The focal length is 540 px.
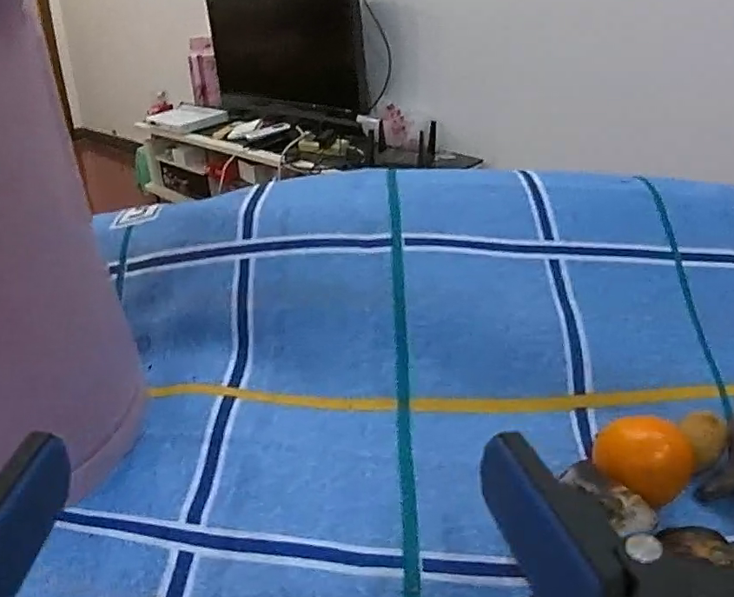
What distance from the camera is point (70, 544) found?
0.519 feet

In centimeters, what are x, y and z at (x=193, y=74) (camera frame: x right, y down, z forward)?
(-74.2, -100.2, 212.0)

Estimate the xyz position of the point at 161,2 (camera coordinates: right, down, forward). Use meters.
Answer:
(-0.997, -1.534, 2.271)

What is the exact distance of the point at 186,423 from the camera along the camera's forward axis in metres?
0.215

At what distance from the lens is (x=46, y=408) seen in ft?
0.530

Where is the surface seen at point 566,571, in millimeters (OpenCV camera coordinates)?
(36, 45, 77)

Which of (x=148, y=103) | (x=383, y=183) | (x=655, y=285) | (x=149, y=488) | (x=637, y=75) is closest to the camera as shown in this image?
(x=149, y=488)

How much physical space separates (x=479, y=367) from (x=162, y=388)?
0.484 feet

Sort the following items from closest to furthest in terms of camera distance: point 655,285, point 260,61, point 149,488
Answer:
1. point 149,488
2. point 655,285
3. point 260,61

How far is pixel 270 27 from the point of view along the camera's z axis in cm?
167.2

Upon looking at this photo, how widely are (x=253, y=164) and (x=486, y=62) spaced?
2.699ft

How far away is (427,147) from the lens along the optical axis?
1.455 metres

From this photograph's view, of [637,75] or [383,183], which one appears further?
[637,75]

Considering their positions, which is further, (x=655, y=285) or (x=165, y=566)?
(x=655, y=285)

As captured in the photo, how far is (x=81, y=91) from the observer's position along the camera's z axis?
11.184 ft

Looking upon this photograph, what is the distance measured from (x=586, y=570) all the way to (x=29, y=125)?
0.188 m

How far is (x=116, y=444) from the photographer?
0.640 ft

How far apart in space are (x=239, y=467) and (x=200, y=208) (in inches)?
6.08

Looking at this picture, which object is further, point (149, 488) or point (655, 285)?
point (655, 285)

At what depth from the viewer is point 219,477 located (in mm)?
190

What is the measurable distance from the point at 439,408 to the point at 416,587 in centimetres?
8.5

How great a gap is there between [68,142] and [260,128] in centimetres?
174.1

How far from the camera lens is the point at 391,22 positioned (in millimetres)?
1518
